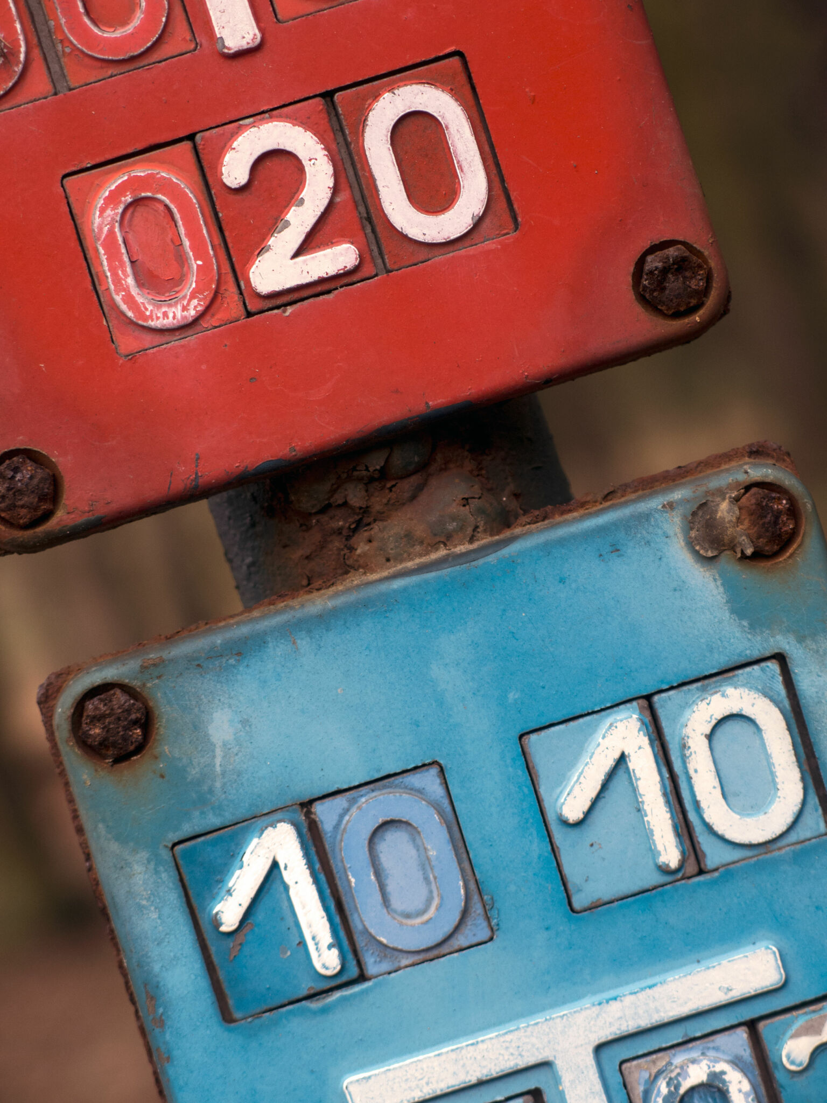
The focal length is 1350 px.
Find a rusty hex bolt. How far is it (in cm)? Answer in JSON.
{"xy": [113, 725], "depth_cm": 24.0}
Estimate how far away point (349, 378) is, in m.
0.237
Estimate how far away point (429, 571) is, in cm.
24.1
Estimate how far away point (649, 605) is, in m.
0.241
